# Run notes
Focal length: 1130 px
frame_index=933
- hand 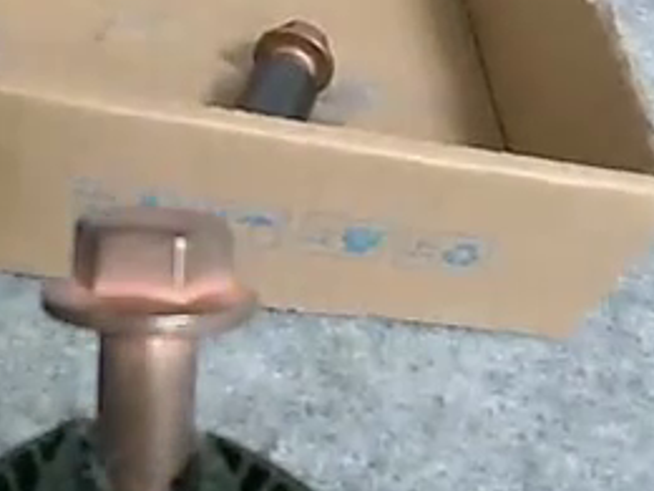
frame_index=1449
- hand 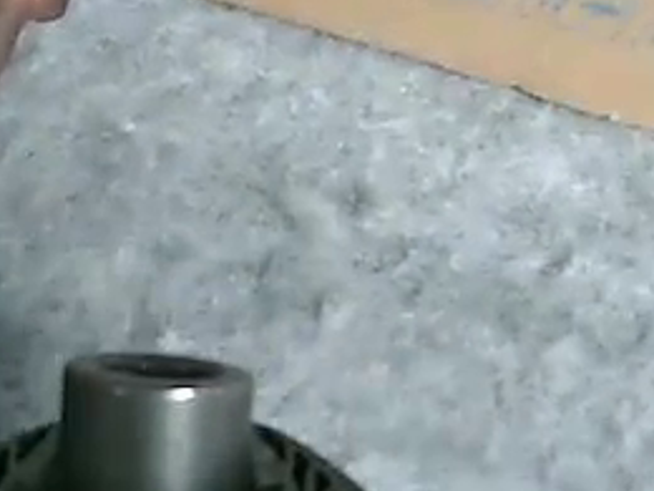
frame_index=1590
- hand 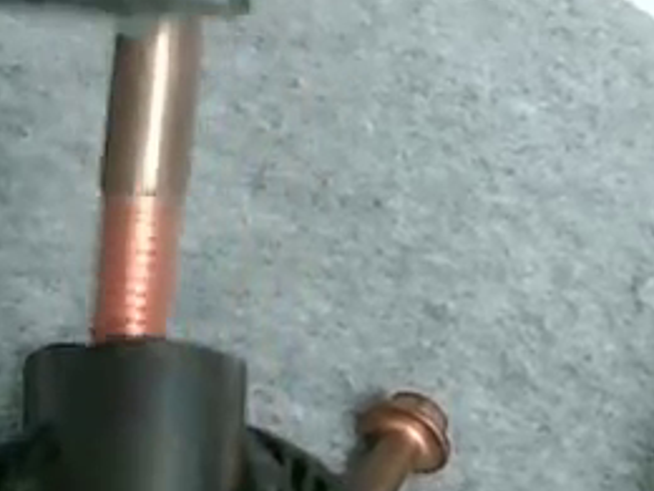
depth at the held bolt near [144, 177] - 126 mm
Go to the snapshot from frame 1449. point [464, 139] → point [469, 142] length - 1 mm
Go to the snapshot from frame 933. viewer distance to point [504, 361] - 258 mm
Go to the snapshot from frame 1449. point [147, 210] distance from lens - 188 mm
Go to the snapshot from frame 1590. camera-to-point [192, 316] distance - 268 mm
